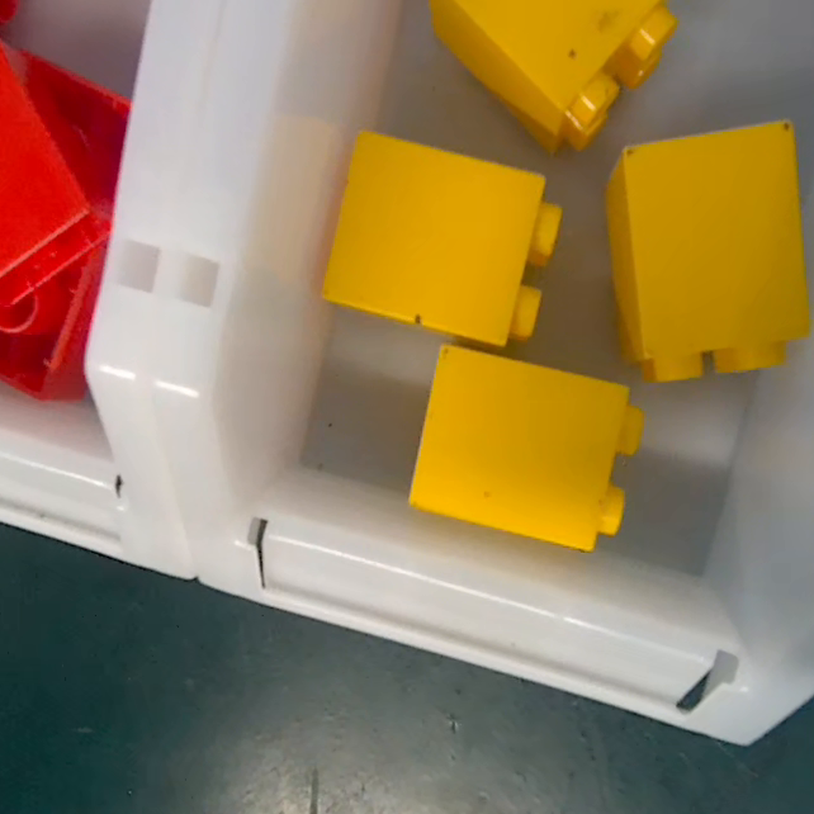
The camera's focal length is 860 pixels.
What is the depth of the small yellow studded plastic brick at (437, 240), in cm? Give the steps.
Actual size ≈ 4.1 cm
Edge pixels: (339, 215), (540, 266)
Size in the image = √((540 - 339)² + (266 - 215)²) = 207 px
Depth = focal length · actual size / size in the image = 860 · 4.1 / 207 = 17.0 cm
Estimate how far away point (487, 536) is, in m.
0.179
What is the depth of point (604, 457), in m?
0.171
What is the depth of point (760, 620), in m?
0.161
